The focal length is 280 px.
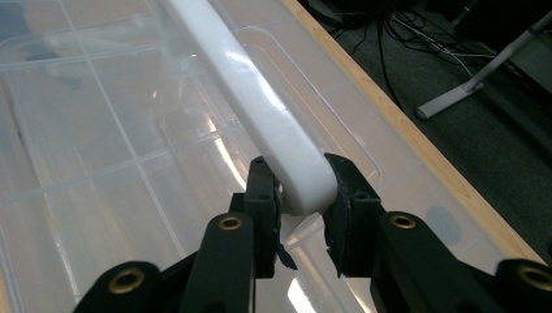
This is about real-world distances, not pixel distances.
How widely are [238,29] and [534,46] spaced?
139.1 cm

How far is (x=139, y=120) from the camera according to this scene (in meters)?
0.332

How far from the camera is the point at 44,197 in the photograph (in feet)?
0.909

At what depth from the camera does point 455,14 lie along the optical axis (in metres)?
1.722

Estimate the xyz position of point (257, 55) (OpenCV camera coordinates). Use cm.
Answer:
(-2.7, -15.1, 42.2)

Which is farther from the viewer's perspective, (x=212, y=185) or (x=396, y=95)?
(x=396, y=95)

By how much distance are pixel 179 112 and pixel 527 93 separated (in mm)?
1983

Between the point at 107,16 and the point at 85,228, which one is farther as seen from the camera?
the point at 107,16

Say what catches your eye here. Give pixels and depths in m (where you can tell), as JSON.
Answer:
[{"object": "clear lid", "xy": [98, 162]}, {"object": "white handle", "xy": [261, 110], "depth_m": 0.097}]

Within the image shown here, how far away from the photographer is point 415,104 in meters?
1.379

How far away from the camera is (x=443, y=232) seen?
0.344 metres

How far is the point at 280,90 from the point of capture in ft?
1.309

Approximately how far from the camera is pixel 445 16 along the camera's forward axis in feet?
5.782

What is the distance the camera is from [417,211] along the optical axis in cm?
35.0

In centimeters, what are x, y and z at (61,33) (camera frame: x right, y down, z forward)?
(-28.0, -16.2, 36.8)

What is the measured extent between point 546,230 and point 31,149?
1678 mm

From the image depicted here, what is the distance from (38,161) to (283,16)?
1.305 feet

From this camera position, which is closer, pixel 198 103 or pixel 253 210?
pixel 253 210
